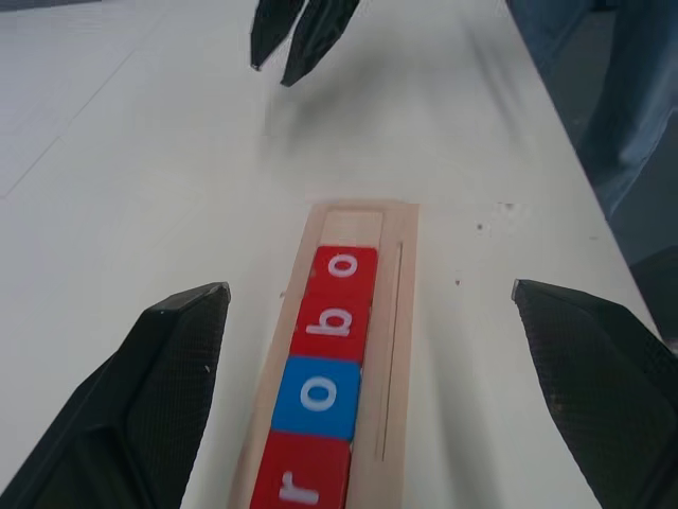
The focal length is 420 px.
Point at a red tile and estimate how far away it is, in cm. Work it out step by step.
Location: (302, 469)
Edge pixels: (260, 469), (346, 481)
Apparent size = √((346 − 260)² + (481 − 469)²) = 87 px
Physical size ≈ 2.8 cm
Depth = focal length × physical size / apparent size = 420 × 2.8 / 87 = 13.5 cm
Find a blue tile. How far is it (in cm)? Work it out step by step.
Location: (319, 391)
Edge pixels: (279, 391), (357, 402)
Apparent size = √((357 − 279)² + (402 − 391)²) = 79 px
Physical size ≈ 2.8 cm
Depth = focal length × physical size / apparent size = 420 × 2.8 / 79 = 14.9 cm
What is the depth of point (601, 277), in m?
0.195
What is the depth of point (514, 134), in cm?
26.9
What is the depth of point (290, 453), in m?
0.134
